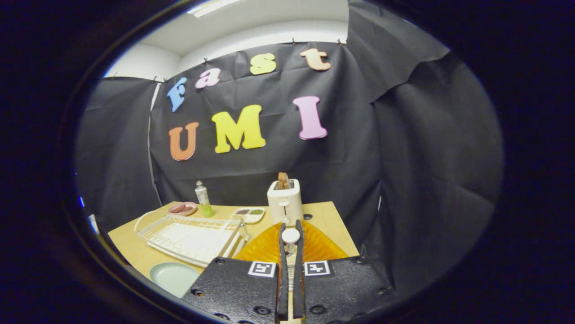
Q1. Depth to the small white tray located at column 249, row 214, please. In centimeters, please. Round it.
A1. 62

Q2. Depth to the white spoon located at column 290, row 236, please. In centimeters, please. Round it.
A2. 10

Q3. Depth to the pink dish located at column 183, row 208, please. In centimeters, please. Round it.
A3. 66

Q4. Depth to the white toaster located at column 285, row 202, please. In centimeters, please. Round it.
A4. 49

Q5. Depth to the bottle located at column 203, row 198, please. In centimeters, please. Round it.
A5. 60

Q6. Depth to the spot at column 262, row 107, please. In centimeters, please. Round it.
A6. 81

